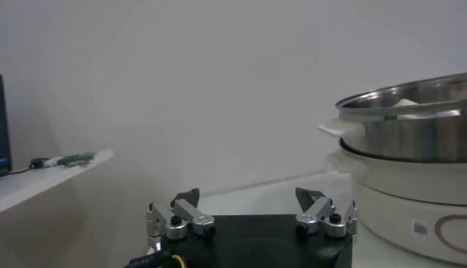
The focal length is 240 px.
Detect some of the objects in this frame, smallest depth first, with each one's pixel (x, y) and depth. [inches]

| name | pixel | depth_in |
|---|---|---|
| stainless steel steamer pot | [422, 121] | 11.1 |
| white electric cooker | [403, 146] | 12.1 |
| black monitor | [5, 153] | 24.0 |

